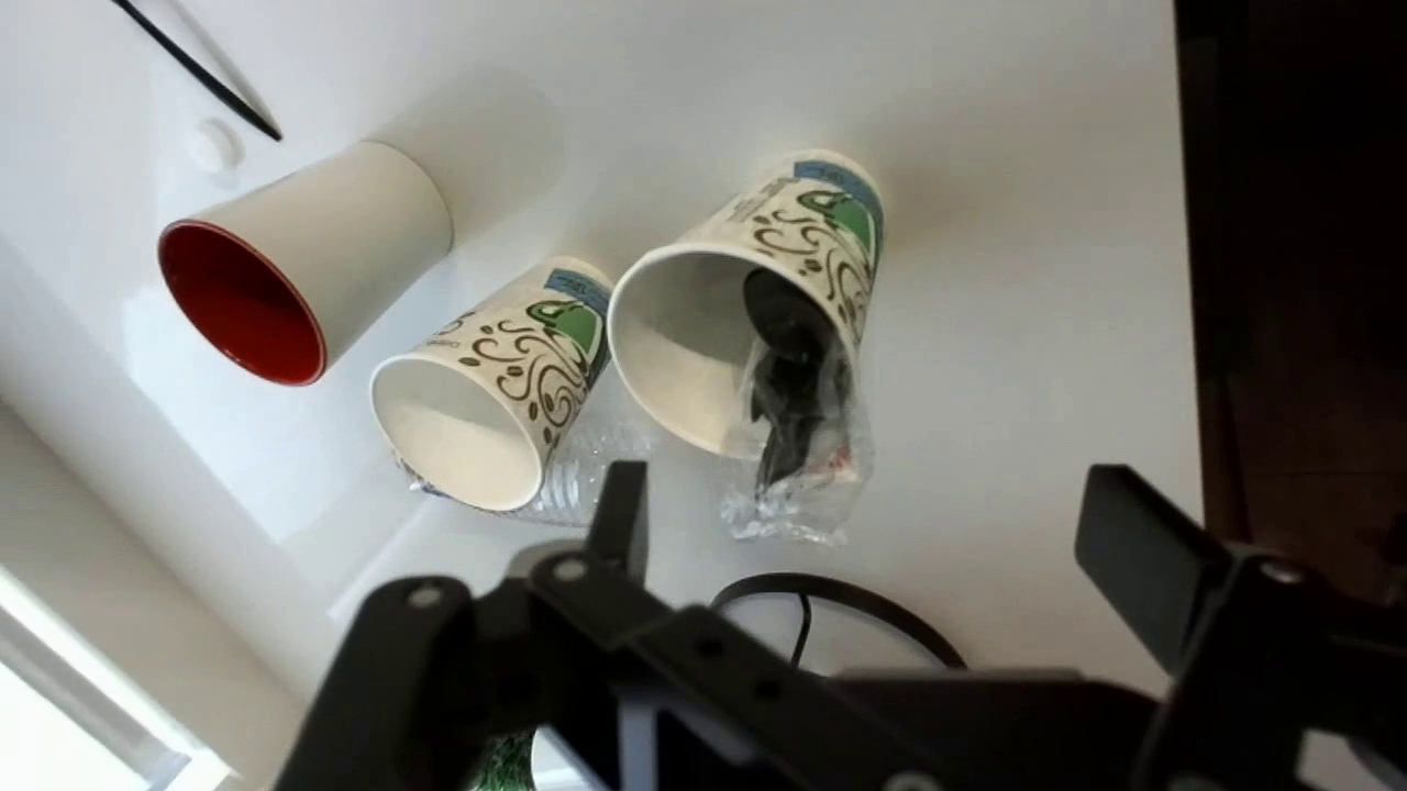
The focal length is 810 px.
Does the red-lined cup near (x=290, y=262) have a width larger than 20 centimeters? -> No
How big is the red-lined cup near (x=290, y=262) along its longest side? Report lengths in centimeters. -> About 13.0 centimeters
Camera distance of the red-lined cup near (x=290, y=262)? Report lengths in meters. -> About 0.339 meters
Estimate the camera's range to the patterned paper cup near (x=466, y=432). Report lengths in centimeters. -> About 39.6 centimeters
